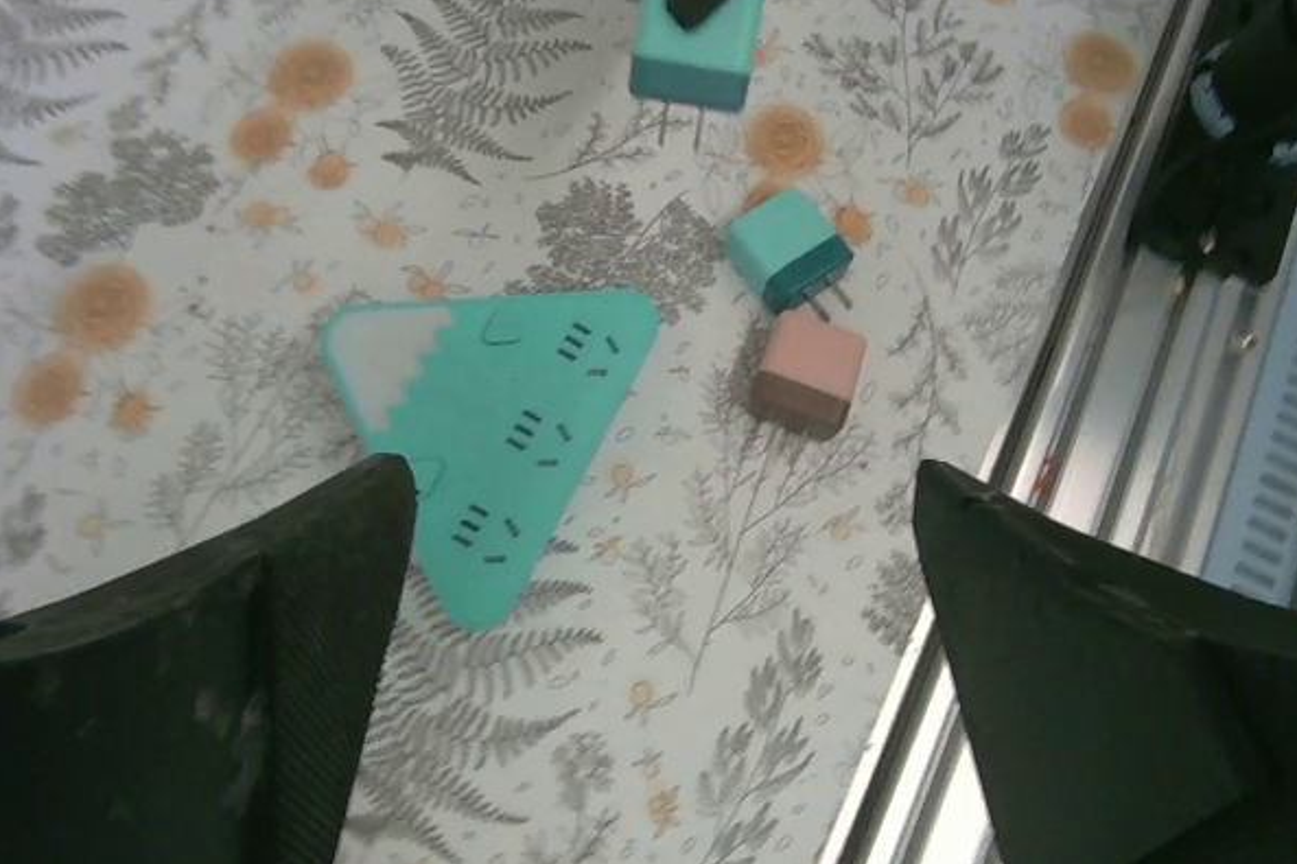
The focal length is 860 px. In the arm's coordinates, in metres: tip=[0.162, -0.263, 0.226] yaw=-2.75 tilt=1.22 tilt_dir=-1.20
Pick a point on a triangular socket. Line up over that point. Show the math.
Triangular socket: pixel (519, 423)
Going straight down, the gripper lands at: (636, 592)
Error right in the picture ≈ -0.047 m
Error up in the picture ≈ 0.061 m
Picture right, in the arm's axes = (cos(yaw), sin(yaw)) = (cos(-2.75), sin(-2.75)) = (-0.924, -0.382)
Picture up, in the arm's axes = (-sin(yaw), cos(yaw)) = (0.382, -0.924)
Move = error right × picture right + error up × picture up = -0.047 × (-0.924, -0.382) + 0.061 × (0.382, -0.924) = (0.067, -0.038) m
Goal = tip + move = (0.162, -0.263) + (0.067, -0.038) = (0.229, -0.301) m
Distance to move = √(0.067² + (-0.038)²) = 0.077 m
Lined up before moving (within 0.02 m)? 0.077 ≥ 0.02, so no
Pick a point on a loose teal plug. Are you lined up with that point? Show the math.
Loose teal plug: pixel (786, 250)
Going straight down, the gripper lands at: (636, 592)
Error right in the picture ≈ 0.064 m
Error up in the picture ≈ 0.145 m
Picture right, in the arm's axes = (cos(yaw), sin(yaw)) = (cos(-2.75), sin(-2.75)) = (-0.924, -0.382)
Picture up, in the arm's axes = (-sin(yaw), cos(yaw)) = (0.382, -0.924)
Move = error right × picture right + error up × picture up = 0.064 × (-0.924, -0.382) + 0.145 × (0.382, -0.924) = (-0.004, -0.158) m
Goal = tip + move = (0.162, -0.263) + (-0.004, -0.158) = (0.158, -0.421) m
Distance to move = √((-0.004)² + (-0.158)²) = 0.158 m
Lined up (within 0.02 m)? 0.158 ≥ 0.02, so no
